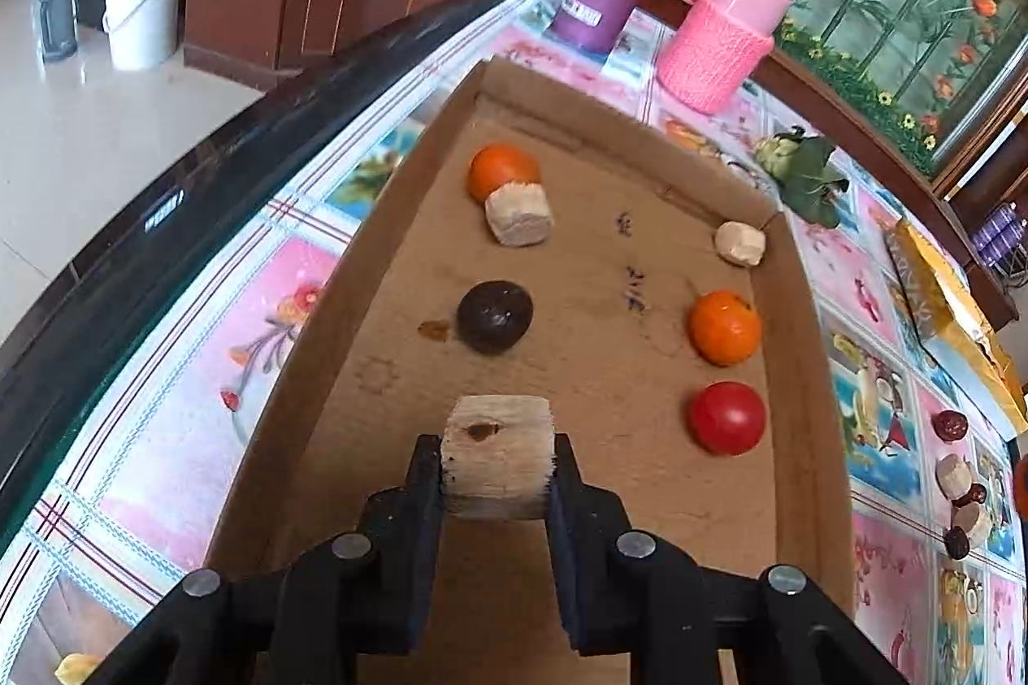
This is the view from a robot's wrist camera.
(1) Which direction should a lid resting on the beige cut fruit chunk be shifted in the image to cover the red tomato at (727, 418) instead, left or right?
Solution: right
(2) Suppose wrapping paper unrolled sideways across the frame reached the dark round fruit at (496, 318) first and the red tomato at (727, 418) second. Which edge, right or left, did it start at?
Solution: left
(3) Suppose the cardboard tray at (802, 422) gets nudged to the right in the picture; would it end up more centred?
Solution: no
